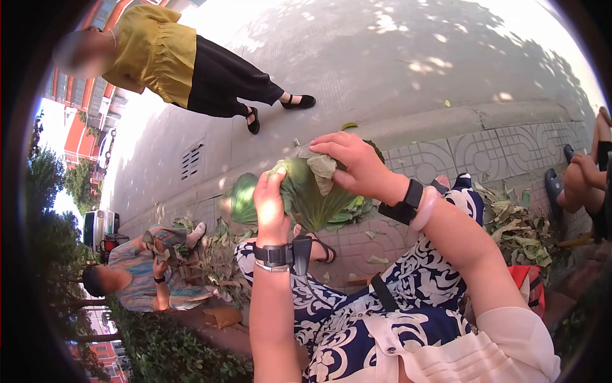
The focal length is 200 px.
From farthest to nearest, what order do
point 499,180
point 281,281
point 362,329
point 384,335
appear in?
point 499,180, point 281,281, point 362,329, point 384,335

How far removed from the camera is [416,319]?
22.3 centimetres

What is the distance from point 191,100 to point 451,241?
1.16 metres

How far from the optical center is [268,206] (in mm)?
311

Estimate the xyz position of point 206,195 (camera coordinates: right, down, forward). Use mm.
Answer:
(-906, -12, 1309)

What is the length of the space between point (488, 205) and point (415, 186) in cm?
55.8

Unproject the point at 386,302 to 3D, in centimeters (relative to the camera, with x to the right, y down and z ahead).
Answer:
(14.6, 24.5, 39.2)

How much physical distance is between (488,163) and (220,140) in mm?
1812

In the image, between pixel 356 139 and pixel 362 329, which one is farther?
pixel 356 139

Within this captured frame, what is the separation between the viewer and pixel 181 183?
5.208 feet

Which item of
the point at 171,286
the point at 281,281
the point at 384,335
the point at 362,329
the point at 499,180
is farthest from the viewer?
the point at 171,286

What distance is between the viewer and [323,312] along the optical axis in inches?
17.03

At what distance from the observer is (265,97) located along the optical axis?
40.12 inches

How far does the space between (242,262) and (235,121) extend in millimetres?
1297

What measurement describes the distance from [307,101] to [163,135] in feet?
7.46

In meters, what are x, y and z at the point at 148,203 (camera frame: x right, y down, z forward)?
(-2.458, 0.089, 1.904)

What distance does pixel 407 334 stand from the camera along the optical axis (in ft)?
0.67

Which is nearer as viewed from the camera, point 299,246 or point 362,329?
point 362,329

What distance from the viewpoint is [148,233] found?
24.98 inches

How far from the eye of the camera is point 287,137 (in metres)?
1.16

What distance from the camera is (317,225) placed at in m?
0.49

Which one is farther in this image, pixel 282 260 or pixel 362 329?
pixel 282 260

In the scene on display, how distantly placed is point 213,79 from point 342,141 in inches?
35.19
